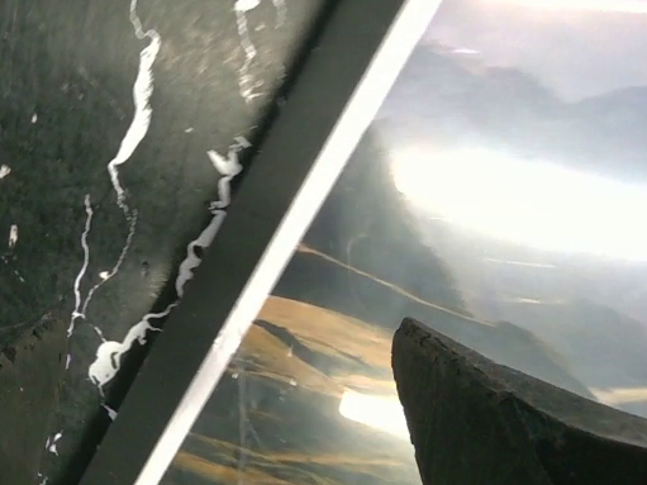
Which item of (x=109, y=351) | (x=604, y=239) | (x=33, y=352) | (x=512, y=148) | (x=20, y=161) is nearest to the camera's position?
(x=33, y=352)

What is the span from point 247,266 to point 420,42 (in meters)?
0.11

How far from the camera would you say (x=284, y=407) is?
0.806ft

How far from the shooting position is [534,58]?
23.9 cm

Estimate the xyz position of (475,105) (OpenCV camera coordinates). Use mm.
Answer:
(60, -55, 235)

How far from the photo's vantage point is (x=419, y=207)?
23.9 centimetres

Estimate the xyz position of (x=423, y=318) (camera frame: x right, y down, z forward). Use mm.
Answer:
(44, 34, 255)

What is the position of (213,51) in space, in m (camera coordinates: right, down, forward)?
(-0.041, -0.070, 0.198)

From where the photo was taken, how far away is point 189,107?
0.658 ft

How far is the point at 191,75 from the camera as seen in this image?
0.20m

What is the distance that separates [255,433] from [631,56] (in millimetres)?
228

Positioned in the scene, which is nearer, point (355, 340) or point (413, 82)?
point (413, 82)

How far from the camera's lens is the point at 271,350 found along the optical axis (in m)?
0.24

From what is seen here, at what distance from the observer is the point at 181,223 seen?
211 millimetres

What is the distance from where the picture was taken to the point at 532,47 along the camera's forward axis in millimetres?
238

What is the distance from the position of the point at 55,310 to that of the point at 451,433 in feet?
0.52

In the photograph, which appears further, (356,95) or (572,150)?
(572,150)

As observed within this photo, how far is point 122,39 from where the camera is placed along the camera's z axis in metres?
0.19

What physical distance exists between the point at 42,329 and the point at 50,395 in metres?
0.02

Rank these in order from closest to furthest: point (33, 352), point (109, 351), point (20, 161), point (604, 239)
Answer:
point (33, 352) → point (20, 161) → point (109, 351) → point (604, 239)

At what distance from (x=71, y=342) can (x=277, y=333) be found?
0.09m

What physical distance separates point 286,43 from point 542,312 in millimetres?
168

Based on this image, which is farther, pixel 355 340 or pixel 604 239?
pixel 604 239
